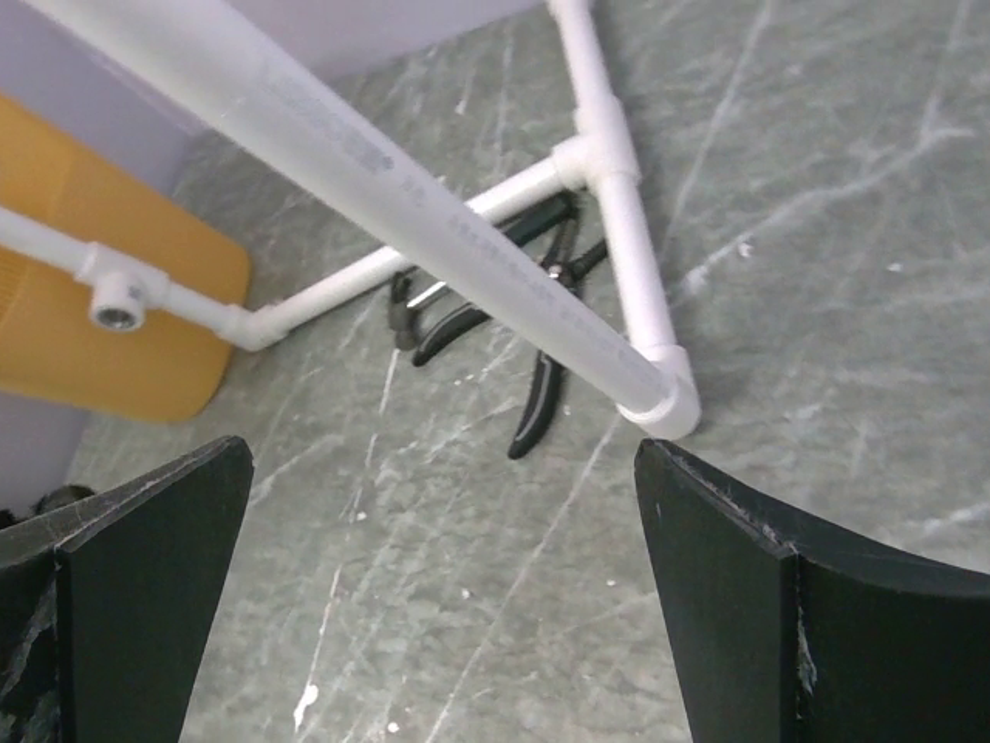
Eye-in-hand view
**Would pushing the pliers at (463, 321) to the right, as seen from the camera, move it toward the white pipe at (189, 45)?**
no

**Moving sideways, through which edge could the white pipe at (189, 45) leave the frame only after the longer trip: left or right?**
right

